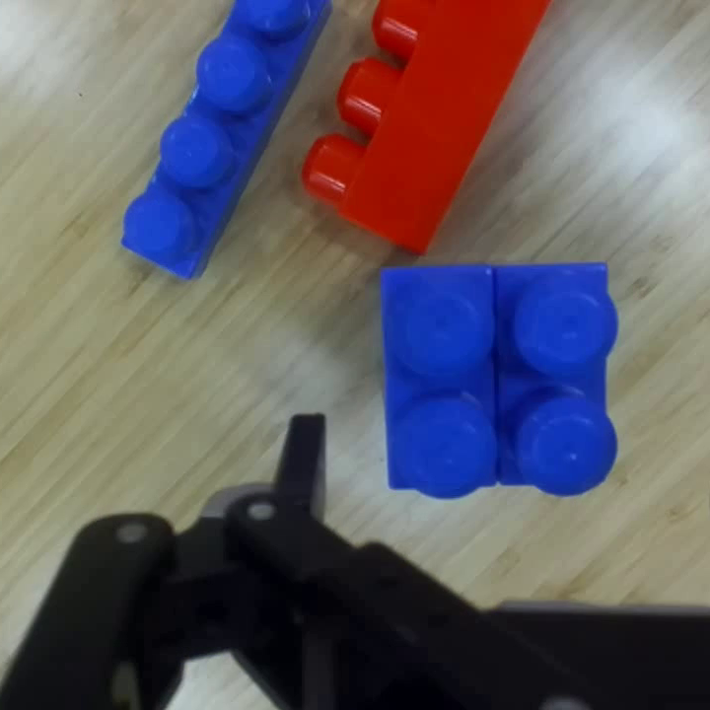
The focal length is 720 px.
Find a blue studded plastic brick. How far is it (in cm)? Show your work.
Pixel: (214, 141)
Edges: (188, 105), (266, 144)
Size in pixels = √((266 − 188)² + (144 − 105)²) = 87 px
Physical size ≈ 3.2 cm
Distance from the camera = focal length × physical size / size in pixels = 720 × 3.2 / 87 = 26.5 cm
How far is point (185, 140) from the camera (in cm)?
27.0
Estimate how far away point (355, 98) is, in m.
0.28
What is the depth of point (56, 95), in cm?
30.3
